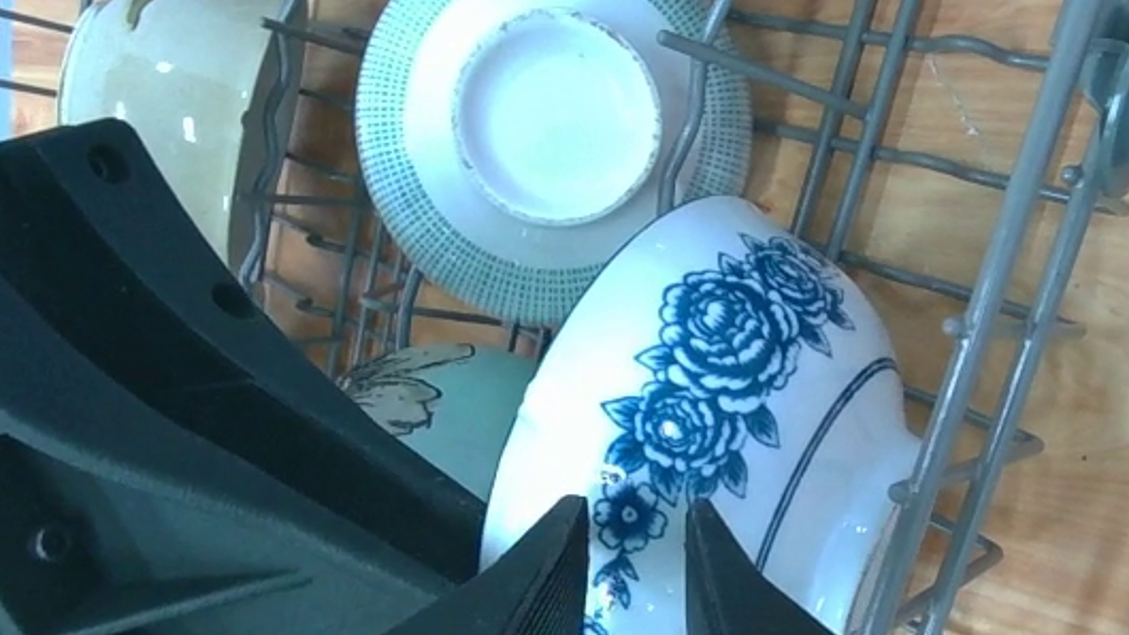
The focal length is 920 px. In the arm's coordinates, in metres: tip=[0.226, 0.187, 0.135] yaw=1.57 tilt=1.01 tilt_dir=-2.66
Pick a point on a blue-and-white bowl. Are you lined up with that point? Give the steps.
Blue-and-white bowl: pixel (714, 391)
Where the gripper would land, going straight down: (634, 515)
Gap right in the picture ≈ 0.010 m
Gap up in the picture ≈ 0.021 m
Picture right, in the arm's axes = (cos(yaw), sin(yaw)) = (cos(1.57), sin(1.57)) = (0.001, 1.000)
Picture up, in the arm's axes = (-sin(yaw), cos(yaw)) = (-1.000, 0.001)
Move = gap right × picture right + gap up × picture up = 0.010 × (0.001, 1.000) + 0.021 × (-1.000, 0.001) = (-0.021, 0.010) m
Goal = tip + move = (0.226, 0.187) + (-0.021, 0.010) = (0.205, 0.197) m
Length of the move = √((-0.021)² + 0.010²) = 0.023 m
Lined up (within 0.02 m)? 0.023 ≥ 0.02, so no
